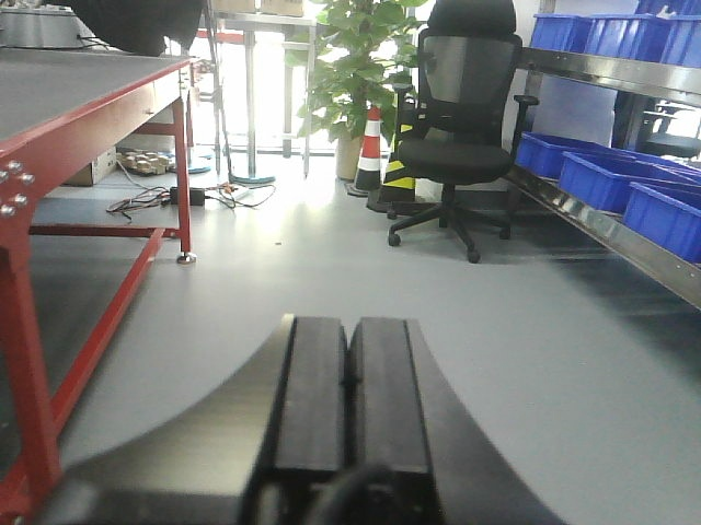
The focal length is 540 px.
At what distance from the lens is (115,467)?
69mm

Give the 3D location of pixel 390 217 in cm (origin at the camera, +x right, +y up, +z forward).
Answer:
(27.8, 11.3, 285.1)

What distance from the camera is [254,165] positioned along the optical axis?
332.4cm

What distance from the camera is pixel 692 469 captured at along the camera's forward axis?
52.76 inches

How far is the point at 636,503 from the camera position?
1231mm

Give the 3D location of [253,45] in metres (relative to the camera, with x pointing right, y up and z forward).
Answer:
(-0.478, 1.099, 3.088)

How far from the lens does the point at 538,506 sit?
7.6 centimetres

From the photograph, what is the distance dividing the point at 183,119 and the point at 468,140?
56.71 inches

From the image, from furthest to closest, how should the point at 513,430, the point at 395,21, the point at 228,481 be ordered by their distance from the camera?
the point at 395,21, the point at 513,430, the point at 228,481

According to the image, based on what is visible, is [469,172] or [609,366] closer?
[609,366]

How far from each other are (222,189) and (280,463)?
10.078 feet

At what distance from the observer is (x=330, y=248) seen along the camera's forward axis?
2471mm

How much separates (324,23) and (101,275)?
1.91m

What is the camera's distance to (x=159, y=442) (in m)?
0.08

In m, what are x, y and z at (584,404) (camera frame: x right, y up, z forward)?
(0.700, -0.472, 1.550)

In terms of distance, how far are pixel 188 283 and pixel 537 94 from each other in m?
1.99

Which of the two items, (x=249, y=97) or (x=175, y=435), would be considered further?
(x=249, y=97)

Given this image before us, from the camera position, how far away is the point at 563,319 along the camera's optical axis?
2.00 metres

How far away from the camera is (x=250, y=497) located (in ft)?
0.22

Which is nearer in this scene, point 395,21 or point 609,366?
point 609,366

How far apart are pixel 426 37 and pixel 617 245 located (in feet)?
4.44

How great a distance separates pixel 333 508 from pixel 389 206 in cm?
280.8

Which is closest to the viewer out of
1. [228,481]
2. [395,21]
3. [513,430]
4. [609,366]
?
[228,481]
